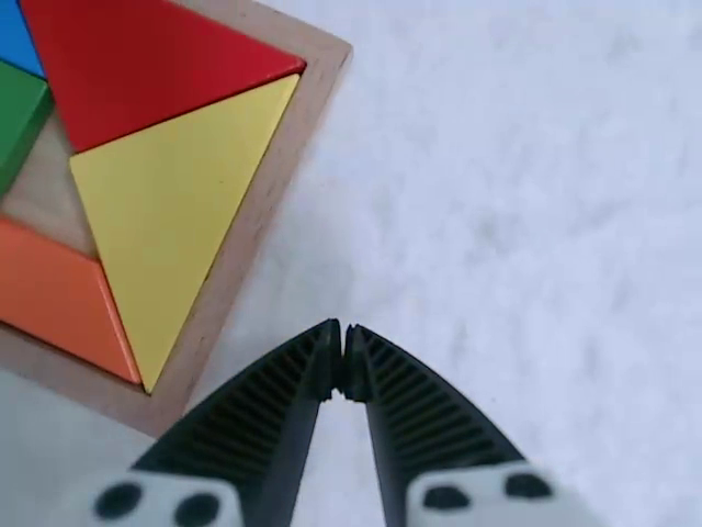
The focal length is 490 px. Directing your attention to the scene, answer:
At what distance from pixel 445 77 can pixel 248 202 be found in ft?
0.227

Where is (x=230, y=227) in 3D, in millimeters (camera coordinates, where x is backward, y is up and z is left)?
(-140, 10, 37)

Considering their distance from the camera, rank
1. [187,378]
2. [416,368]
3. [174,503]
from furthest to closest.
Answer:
[187,378], [416,368], [174,503]

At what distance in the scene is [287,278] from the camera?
146 mm

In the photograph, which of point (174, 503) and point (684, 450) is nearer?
point (174, 503)

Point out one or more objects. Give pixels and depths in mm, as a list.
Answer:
- red triangle (144, 66): 141 mm
- square wooden tray (260, 228): 140 mm
- yellow triangle (181, 210): 139 mm

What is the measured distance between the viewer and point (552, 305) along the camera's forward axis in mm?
146

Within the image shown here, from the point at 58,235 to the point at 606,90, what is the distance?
0.549ft

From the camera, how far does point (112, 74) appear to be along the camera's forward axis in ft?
0.461

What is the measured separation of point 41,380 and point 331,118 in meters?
0.111

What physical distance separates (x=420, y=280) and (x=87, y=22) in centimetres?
12.1

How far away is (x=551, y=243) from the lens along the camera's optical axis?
0.146 metres

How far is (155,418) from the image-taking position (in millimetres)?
138

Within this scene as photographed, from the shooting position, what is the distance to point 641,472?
14.5cm

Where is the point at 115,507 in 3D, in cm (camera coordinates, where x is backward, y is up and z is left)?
(-7.2, -3.5, 3.5)

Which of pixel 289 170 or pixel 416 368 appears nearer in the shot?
pixel 416 368

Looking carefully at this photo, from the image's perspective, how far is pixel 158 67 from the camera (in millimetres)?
141

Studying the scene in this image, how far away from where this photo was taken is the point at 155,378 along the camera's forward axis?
13.8 centimetres
